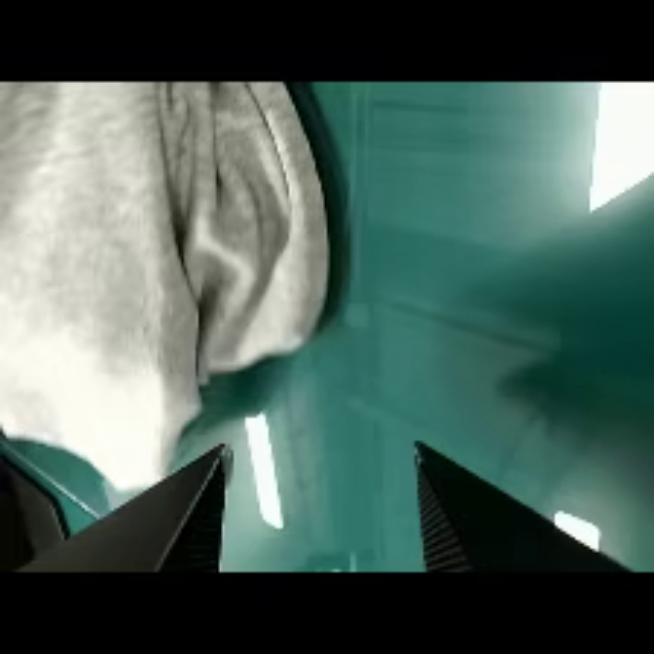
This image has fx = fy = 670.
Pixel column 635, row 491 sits 15.2 centimetres from the camera.
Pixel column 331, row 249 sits 18.6 centimetres from the camera.
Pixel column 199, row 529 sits 14.0 centimetres from the camera.
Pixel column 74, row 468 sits 43.0 centimetres from the camera.
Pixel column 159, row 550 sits 11.4 centimetres from the camera.
